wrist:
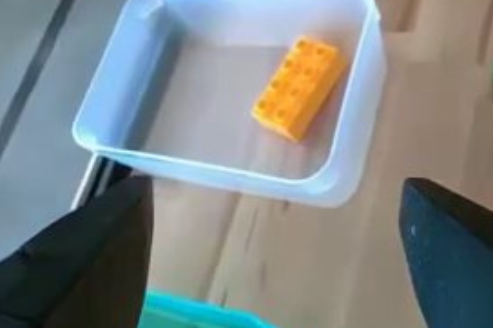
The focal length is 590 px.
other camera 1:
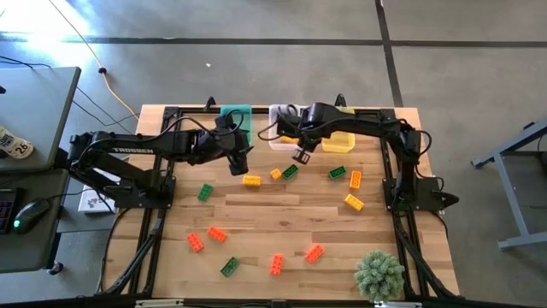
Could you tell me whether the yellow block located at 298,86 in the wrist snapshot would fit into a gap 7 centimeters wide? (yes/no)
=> Yes
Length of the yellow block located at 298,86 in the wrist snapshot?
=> End to end, the yellow block located at 298,86 in the wrist snapshot spans about 6.7 centimeters.
